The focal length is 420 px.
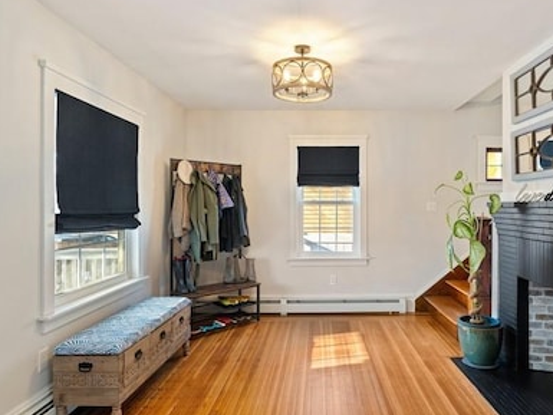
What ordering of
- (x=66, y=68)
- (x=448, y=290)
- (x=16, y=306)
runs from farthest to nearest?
(x=448, y=290) > (x=66, y=68) > (x=16, y=306)

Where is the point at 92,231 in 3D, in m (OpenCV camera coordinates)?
(-1.23, 0.17, 3.13)

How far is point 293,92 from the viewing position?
291 centimetres

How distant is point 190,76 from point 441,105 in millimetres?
2677

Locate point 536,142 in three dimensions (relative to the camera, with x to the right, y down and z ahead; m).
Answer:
(1.83, -0.46, 2.75)

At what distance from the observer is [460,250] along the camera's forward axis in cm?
485

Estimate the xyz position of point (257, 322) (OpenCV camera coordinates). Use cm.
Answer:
(-18, 130, 481)

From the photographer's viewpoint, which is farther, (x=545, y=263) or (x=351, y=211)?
(x=351, y=211)

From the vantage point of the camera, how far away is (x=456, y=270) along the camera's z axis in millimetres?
4808

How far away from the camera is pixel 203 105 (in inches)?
197

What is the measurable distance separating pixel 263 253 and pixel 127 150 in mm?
2097

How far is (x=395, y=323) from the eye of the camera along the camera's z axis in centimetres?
449

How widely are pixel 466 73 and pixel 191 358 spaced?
3383 mm

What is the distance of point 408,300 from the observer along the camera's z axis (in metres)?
4.89

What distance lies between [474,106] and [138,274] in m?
4.12

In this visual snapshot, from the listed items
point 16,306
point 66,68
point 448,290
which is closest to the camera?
point 16,306

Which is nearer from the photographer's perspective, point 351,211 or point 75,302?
point 75,302

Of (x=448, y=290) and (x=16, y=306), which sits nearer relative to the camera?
(x=16, y=306)

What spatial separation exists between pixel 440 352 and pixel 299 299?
1936mm

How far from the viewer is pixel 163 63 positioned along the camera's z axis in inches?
141

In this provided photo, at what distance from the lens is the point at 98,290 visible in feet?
10.8

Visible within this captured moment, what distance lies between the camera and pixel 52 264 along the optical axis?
107 inches

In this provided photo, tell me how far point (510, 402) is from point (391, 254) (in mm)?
2559
